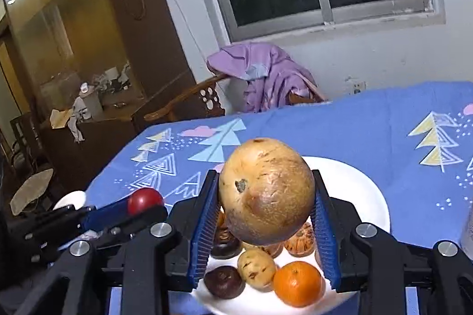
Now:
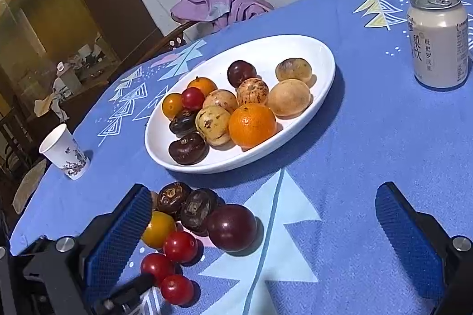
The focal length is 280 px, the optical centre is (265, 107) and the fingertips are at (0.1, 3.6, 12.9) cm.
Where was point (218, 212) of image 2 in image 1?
out of view
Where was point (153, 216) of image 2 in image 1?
out of view
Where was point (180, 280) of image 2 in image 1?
out of view
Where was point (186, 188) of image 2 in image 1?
out of view
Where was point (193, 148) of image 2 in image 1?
[231, 285]
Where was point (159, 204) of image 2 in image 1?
out of view
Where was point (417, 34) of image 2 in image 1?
out of view
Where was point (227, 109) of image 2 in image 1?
[272, 254]
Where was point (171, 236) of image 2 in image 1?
out of view
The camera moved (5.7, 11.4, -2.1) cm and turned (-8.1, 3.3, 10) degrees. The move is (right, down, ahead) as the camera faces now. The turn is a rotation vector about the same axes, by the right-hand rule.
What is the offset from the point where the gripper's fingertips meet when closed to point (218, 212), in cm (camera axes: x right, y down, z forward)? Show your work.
In image 1: out of view, so can't triangulate
Estimated depth ≈ 20.6 cm
Right of the camera ≈ -3.7 cm
Down from the camera ≈ 8.2 cm
From the fingertips = (right, down, depth) − fingertips = (-3.7, 8.2, 20.6) − (0.1, 3.6, 12.9) = (-3.8, 4.6, 7.7) cm
Between the fingers? no
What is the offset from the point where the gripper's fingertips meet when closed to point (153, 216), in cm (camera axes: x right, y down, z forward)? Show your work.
In image 1: out of view, so can't triangulate
Estimated depth ≈ 22.9 cm
Right of the camera ≈ -10.3 cm
Down from the camera ≈ 10.1 cm
From the fingertips = (right, down, depth) − fingertips = (-10.3, 10.1, 22.9) − (0.1, 3.6, 12.9) = (-10.4, 6.5, 10.0) cm
Between the fingers? no
